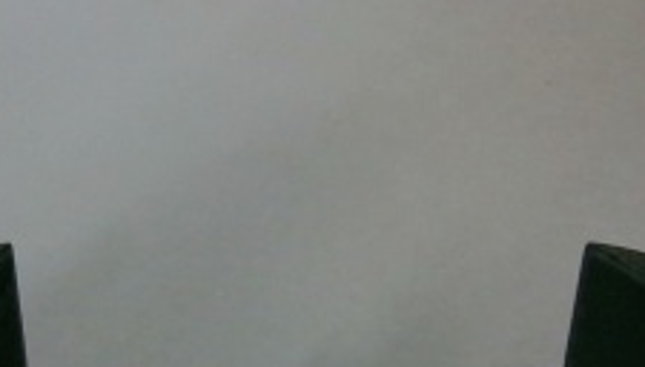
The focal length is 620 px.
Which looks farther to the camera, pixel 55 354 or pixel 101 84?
pixel 101 84

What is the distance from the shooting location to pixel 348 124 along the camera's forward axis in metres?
0.195

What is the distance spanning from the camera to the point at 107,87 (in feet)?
0.686

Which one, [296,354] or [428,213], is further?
[428,213]

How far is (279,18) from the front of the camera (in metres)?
0.225

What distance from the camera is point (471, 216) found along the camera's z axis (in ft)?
0.574

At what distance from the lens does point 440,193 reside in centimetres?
18.0

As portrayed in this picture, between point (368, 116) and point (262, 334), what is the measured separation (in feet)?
0.253

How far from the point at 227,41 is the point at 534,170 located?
109 mm

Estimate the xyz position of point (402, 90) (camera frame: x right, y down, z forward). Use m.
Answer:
(0.024, -0.029, 0.203)

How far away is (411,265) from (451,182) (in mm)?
29

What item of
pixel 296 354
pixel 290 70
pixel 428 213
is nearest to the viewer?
pixel 296 354

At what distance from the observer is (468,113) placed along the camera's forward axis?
196mm

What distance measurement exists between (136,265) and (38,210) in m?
0.039

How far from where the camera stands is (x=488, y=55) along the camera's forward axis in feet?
0.688

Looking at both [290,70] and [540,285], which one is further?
[290,70]

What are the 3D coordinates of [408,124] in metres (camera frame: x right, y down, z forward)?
(0.025, -0.017, 0.194)

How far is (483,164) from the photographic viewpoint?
0.185 m

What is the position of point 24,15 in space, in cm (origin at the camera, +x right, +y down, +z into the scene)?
(-11.5, -6.5, 23.3)

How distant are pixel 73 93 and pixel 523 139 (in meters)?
0.146

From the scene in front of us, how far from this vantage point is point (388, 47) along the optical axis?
21.4 cm

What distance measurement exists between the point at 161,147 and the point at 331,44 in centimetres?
6.8

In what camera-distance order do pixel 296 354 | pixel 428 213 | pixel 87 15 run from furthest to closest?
pixel 87 15 → pixel 428 213 → pixel 296 354
